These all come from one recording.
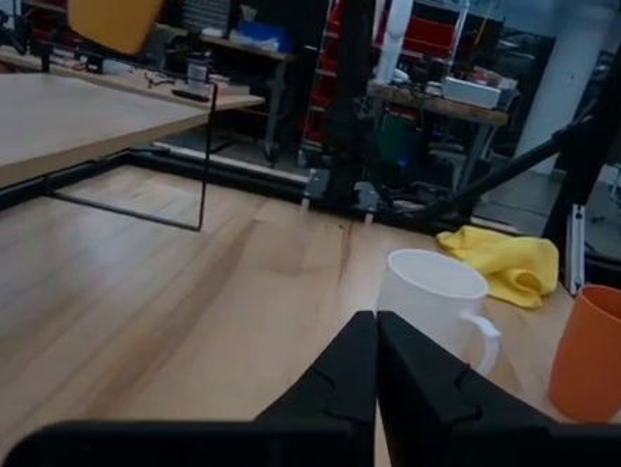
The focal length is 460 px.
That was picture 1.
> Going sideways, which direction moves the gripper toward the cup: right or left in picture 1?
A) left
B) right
B) right
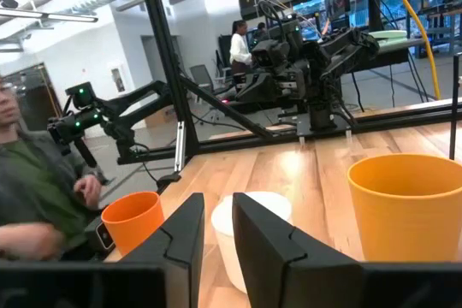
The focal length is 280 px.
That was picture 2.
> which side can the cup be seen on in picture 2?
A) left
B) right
A) left
